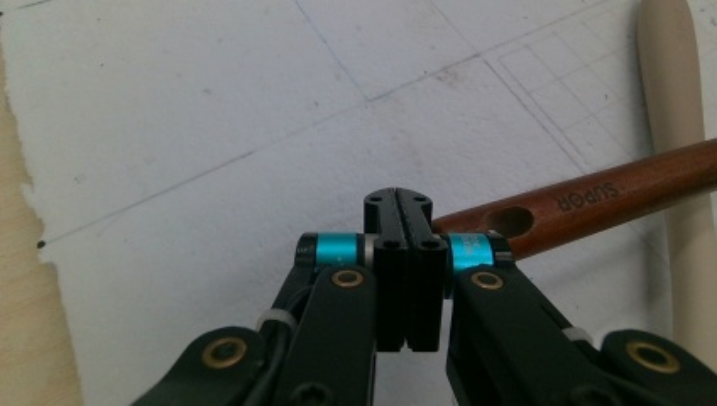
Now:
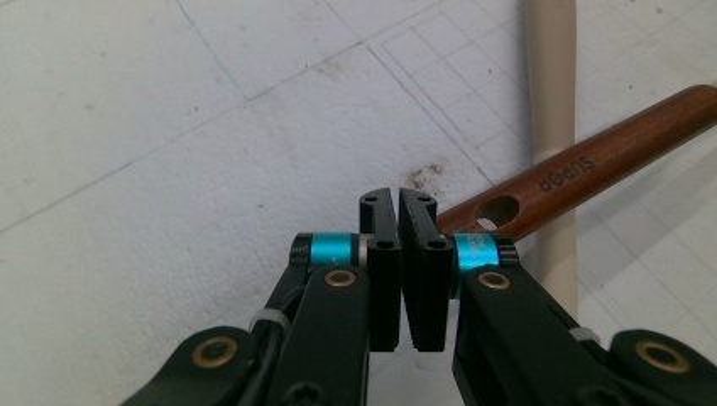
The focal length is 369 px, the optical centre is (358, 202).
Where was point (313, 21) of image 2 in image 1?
[429, 28]
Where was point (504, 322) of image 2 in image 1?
on the gripper
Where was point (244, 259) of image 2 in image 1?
hidden
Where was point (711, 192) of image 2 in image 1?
out of view
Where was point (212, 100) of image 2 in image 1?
[332, 97]
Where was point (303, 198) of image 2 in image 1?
hidden
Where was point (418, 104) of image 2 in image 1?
[538, 121]
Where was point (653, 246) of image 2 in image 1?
out of view
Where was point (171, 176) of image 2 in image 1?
[294, 170]
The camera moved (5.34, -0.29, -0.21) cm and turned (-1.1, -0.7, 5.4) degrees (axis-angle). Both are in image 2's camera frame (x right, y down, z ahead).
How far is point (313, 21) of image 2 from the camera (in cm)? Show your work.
Same point in image 1: (429, 28)
Lens distortion: small
Corrected for the turn = (429, 28) rotated by (1.1, 0.7, -5.4) degrees = (417, 13)
Parallax in x = 417 − 313 = 104 px
Pixels from centre = 417 − 358 = 59 px
Depth = (focal length × move right − pixels from centre × move ahead) ÷ parallax = (369 × 5.34 − 59 × (-0.21)) ÷ 104 = (1970.46 − (-12.39)) ÷ 104 = 1982.85 ÷ 104 = 19.1 cm
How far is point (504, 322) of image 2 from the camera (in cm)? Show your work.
Same point in image 1: it moves with the camera, so can't triangulate
Estimated depth ≈ 5.8 cm
